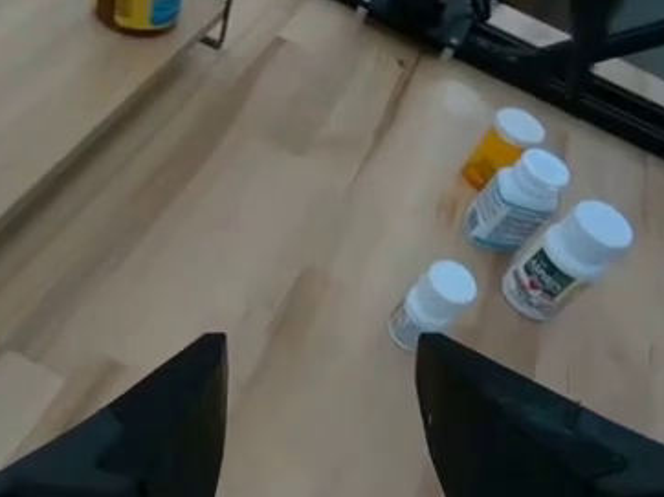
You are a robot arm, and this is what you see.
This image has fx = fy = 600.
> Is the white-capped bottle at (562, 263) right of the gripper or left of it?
right
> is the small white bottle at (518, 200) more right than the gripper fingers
yes
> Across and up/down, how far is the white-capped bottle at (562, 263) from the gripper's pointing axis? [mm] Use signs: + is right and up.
198, -93
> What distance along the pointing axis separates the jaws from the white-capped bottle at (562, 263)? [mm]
309
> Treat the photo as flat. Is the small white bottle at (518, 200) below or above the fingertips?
above
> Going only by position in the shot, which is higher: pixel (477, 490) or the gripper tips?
the gripper tips
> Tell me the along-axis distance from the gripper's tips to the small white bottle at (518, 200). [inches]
14.2
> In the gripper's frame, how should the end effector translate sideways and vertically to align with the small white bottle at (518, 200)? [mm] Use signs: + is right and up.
180, -59
